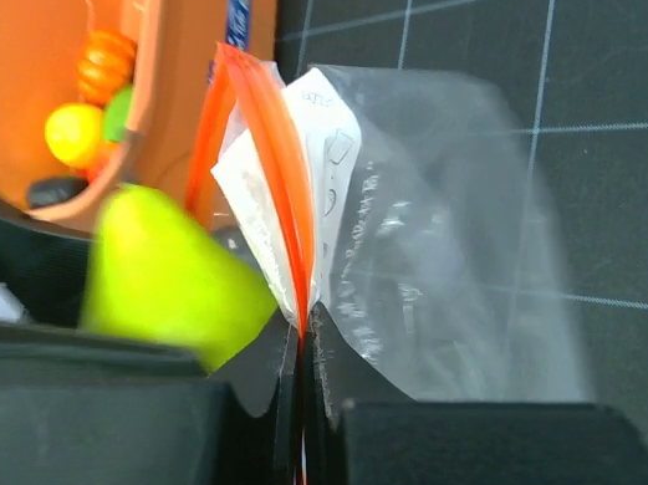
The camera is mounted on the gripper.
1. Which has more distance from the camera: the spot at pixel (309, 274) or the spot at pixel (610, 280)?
spot at pixel (610, 280)
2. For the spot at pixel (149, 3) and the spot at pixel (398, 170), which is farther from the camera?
spot at pixel (398, 170)
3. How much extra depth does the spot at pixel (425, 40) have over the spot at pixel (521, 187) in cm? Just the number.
6.0
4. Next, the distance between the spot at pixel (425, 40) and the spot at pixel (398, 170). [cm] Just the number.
11.5
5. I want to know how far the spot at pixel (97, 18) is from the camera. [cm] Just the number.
56.4
